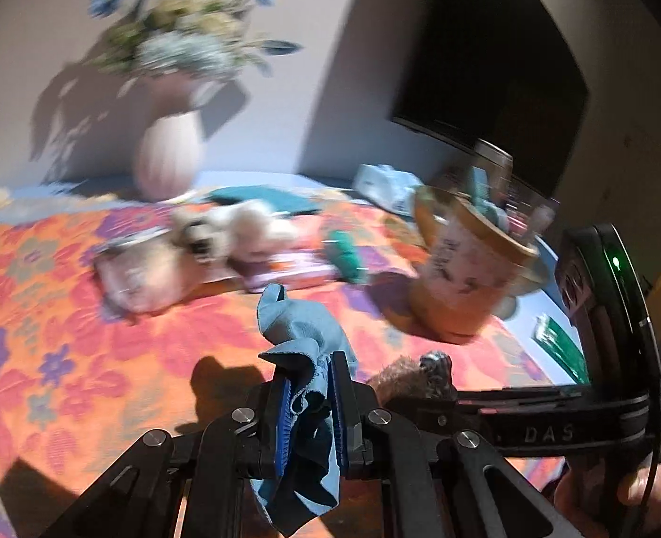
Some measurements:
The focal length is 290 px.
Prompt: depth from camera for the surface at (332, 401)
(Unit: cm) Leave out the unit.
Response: 8.8

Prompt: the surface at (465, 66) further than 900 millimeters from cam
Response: No

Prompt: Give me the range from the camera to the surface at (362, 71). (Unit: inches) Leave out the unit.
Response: 17.8

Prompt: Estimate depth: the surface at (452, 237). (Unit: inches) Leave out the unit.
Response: 9.5

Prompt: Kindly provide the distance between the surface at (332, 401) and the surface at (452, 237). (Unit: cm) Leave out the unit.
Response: 20.1

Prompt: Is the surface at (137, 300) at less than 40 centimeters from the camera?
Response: Yes

